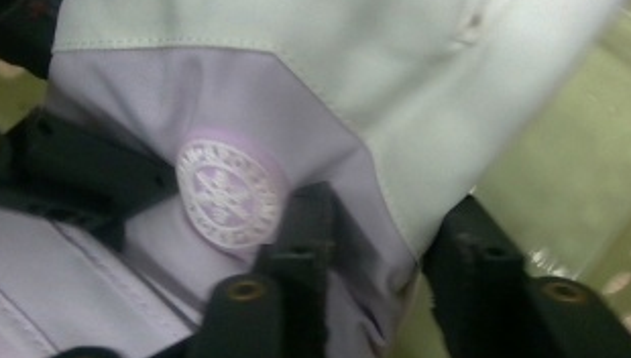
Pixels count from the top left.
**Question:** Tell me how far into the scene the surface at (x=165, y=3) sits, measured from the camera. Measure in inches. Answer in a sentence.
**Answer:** The distance from the camera to the surface at (x=165, y=3) is 3.1 in.

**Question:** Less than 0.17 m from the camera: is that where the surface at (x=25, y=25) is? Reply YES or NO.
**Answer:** YES.

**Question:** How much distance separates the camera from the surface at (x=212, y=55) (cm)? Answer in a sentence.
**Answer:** The estimated depth of the surface at (x=212, y=55) from the camera is 7.9 cm.

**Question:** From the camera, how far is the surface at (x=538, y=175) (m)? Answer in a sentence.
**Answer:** The range from the camera to the surface at (x=538, y=175) is 0.154 m.

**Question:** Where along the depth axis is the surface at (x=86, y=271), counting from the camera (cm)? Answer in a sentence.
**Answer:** Along the camera's viewing axis, the surface at (x=86, y=271) is 9.4 cm out.

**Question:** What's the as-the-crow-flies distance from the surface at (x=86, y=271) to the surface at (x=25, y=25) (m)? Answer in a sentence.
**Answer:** The real-world distance between the surface at (x=86, y=271) and the surface at (x=25, y=25) is approximately 0.056 m.

